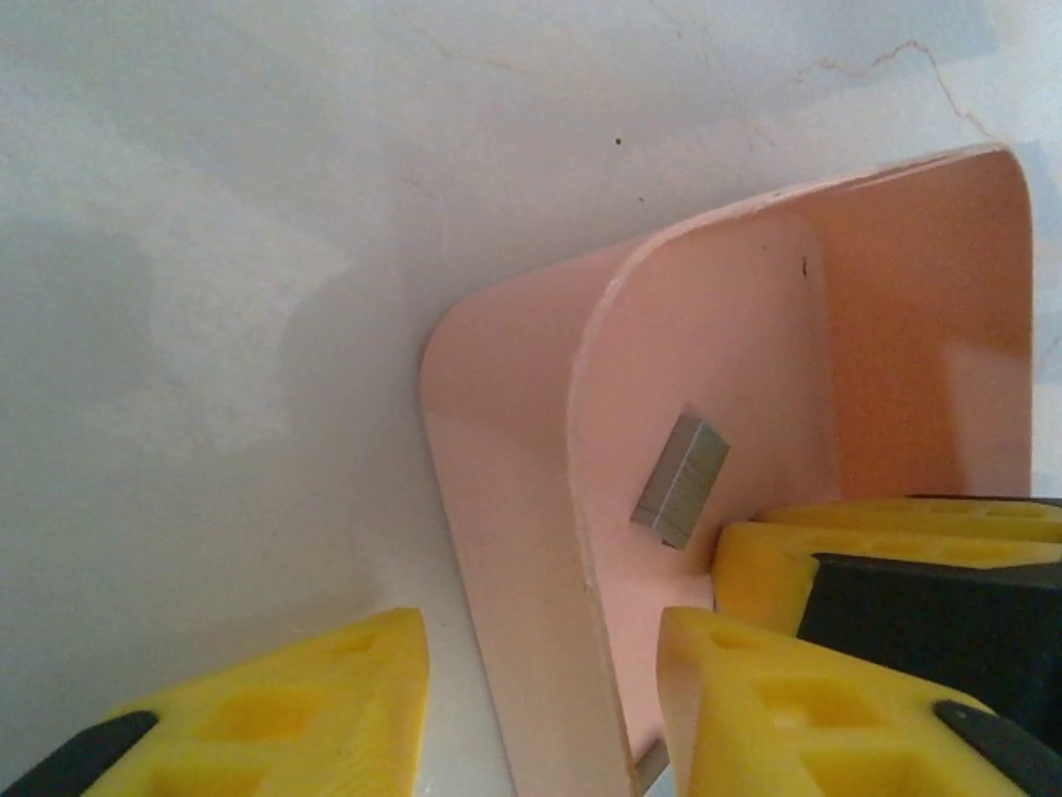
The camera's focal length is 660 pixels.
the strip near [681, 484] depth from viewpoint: 5 in
